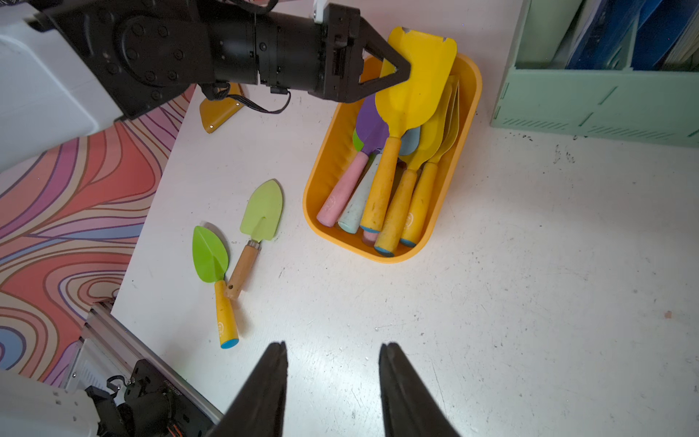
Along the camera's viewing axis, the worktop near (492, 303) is 28.0 cm out.
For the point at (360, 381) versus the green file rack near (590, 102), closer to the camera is the green file rack near (590, 102).
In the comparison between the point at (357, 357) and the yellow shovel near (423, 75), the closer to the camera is the yellow shovel near (423, 75).
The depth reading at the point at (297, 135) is 43.6 cm.
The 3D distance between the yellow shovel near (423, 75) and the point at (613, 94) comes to 16.9 cm.
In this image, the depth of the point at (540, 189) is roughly 28.6 cm.
